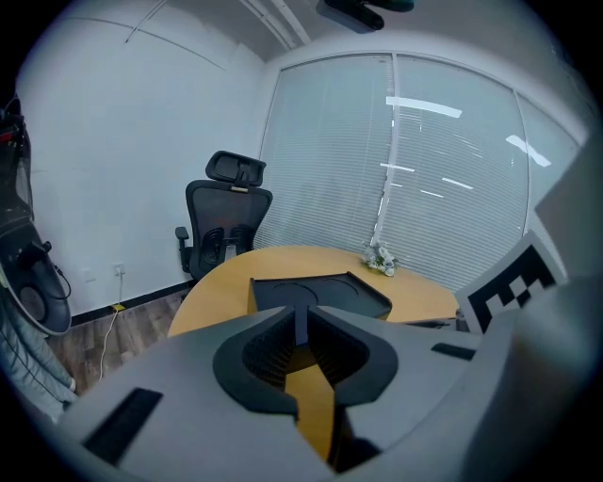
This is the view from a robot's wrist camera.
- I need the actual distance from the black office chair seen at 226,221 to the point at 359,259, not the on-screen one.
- ~29.9in
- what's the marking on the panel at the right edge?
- It has a black and white blocky square pattern, like a fiducial marker.
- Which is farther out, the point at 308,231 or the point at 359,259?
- the point at 308,231
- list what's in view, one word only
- unclear: one word can't cover a list. Main things: office chair, table, black tray, flowers, window blinds, gripper, cable
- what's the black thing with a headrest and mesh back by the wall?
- an office chair
